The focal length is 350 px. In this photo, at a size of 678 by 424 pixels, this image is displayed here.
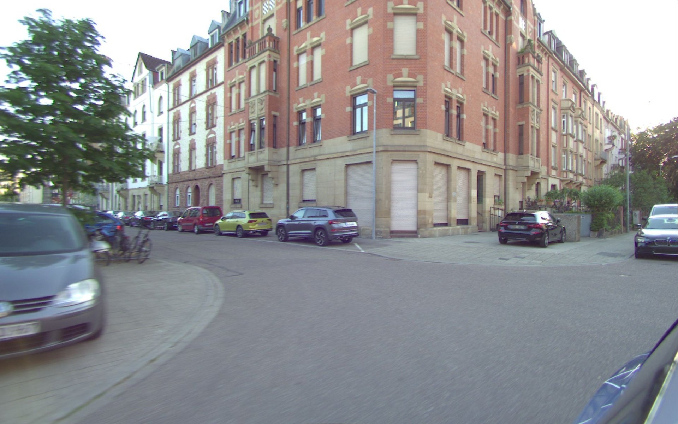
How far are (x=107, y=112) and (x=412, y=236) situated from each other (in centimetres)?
1339

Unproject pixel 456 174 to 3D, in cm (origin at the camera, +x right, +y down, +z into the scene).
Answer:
(680, -179, 1952)

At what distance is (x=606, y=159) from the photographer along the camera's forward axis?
4691 cm

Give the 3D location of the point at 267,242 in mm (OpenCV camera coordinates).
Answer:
(-3236, 1593, 17037)

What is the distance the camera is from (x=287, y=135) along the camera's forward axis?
74.3ft

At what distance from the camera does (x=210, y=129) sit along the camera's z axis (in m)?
30.3

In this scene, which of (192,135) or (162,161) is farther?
(162,161)

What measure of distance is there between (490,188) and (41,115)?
73.5ft

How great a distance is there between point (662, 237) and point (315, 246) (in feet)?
38.9

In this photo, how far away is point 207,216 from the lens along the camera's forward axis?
2289 centimetres

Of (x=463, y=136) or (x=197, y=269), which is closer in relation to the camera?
(x=197, y=269)

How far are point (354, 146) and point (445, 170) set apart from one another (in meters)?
5.18

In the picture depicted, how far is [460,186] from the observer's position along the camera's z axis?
66.8ft

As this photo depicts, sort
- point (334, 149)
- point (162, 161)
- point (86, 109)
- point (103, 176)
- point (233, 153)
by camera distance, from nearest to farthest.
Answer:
point (86, 109) → point (103, 176) → point (334, 149) → point (233, 153) → point (162, 161)

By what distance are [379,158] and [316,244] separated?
5.47 meters

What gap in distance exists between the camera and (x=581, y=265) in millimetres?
9739

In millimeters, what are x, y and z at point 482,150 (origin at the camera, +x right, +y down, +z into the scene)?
(9261, -3432, 21883)

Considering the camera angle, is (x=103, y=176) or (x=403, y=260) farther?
(x=103, y=176)

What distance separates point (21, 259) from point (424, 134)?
1637 centimetres

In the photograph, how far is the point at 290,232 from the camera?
16.5 m

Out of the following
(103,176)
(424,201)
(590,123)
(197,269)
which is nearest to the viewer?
(197,269)

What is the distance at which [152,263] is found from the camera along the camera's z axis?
9643 mm

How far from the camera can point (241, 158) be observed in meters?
26.7
